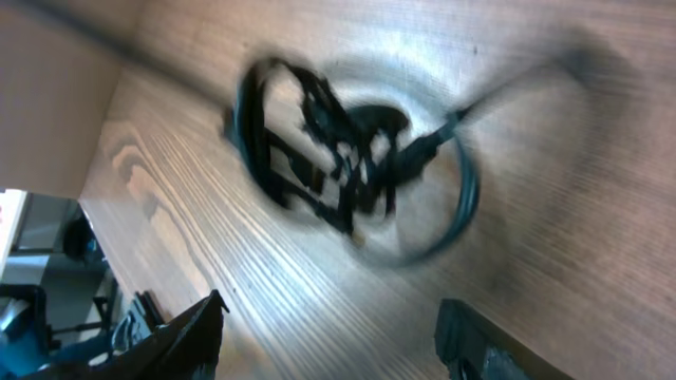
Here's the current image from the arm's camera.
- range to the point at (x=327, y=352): 30.9 cm
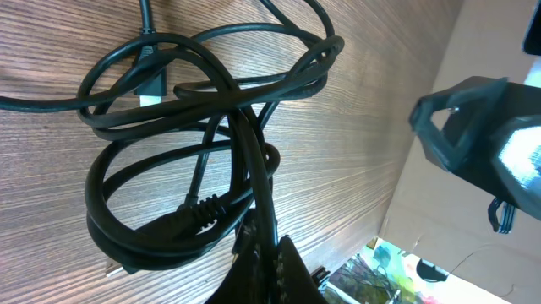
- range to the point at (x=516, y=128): 11.4 cm
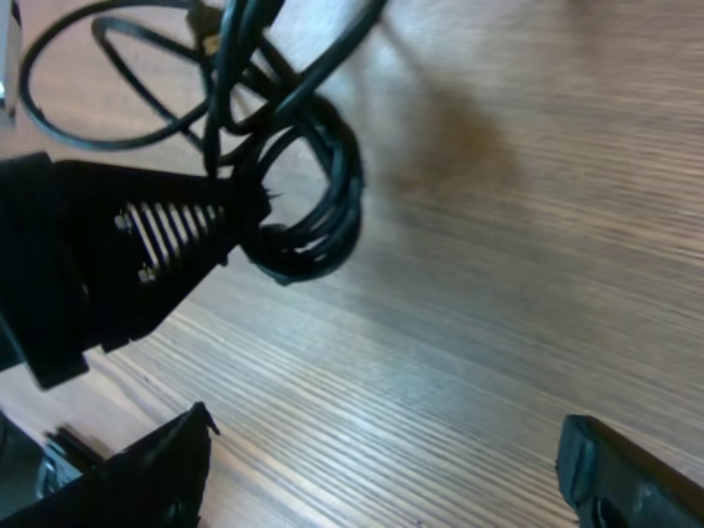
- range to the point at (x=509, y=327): 24.1 cm
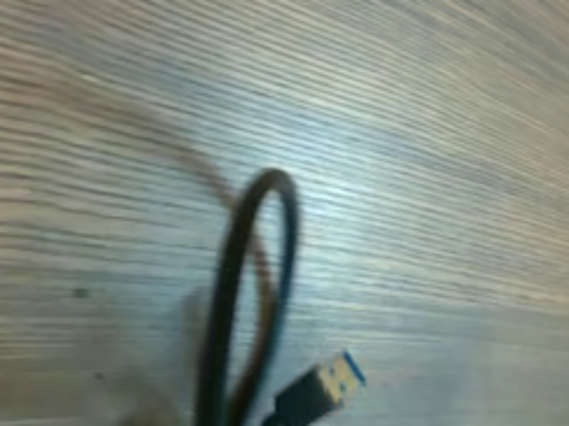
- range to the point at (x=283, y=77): 23.7 cm
